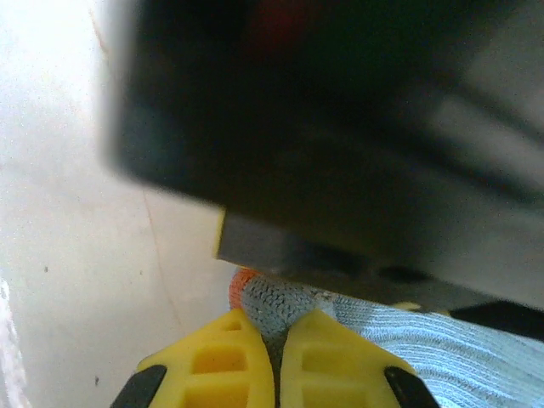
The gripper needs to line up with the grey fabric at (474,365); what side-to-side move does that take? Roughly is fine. right by 8 centimeters
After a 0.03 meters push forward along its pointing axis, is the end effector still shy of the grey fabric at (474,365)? no
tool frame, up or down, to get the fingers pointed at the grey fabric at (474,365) down
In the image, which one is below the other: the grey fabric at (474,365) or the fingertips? the grey fabric at (474,365)
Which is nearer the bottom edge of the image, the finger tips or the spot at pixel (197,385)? the spot at pixel (197,385)
